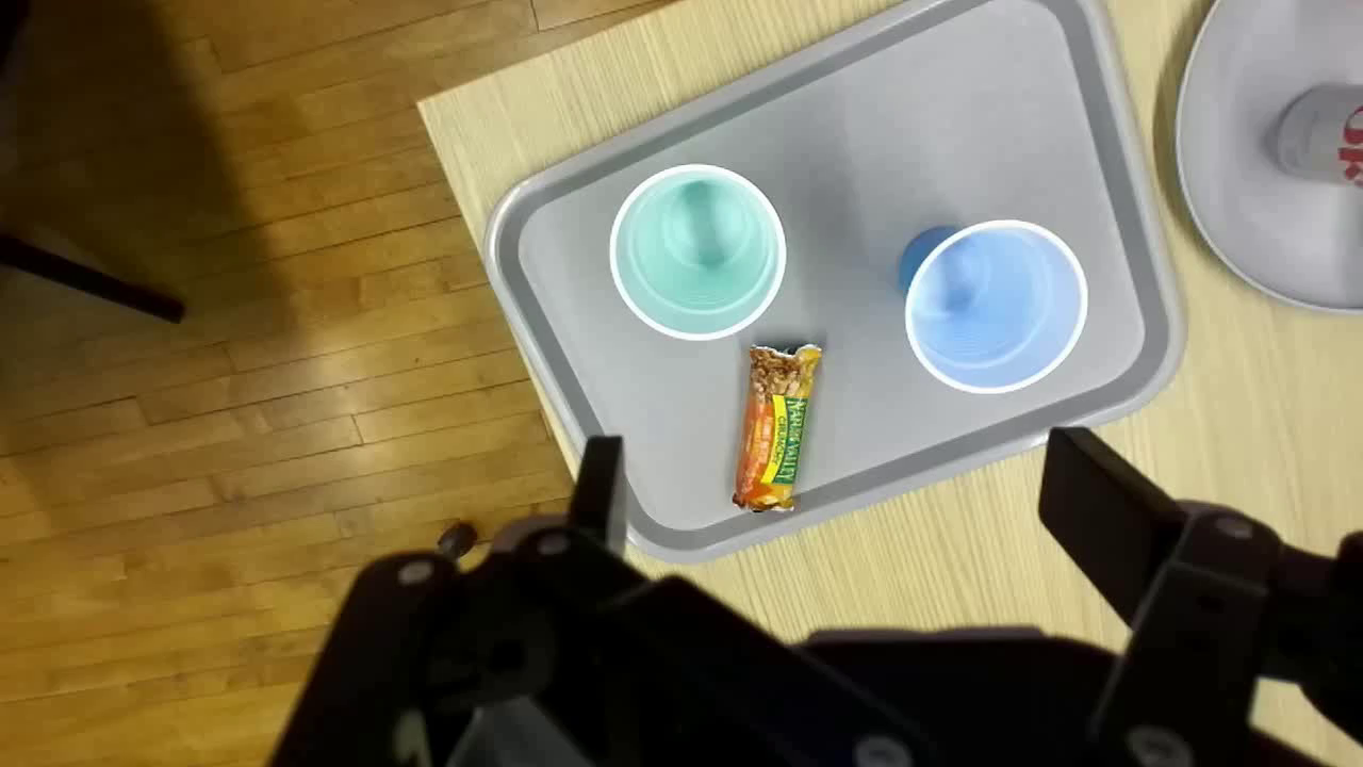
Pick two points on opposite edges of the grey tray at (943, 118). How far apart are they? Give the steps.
Physical size ≈ 41.4 cm
Edge pixels: (538, 378), (1143, 162)
Size in the image = sqrt((1143 - 538)^2 + (378 - 162)^2) = 642 px
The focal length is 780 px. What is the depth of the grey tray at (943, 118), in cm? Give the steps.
Distance from the camera = focal length * physical size / size in the image = 780 * 41.4 / 642 = 50.3 cm
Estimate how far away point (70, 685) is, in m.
1.65
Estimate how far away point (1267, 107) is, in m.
0.48
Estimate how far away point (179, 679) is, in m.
1.62
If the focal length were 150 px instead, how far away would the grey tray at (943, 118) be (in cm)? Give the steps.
Distance from the camera = focal length * physical size / size in the image = 150 * 41.4 / 642 = 9.7 cm
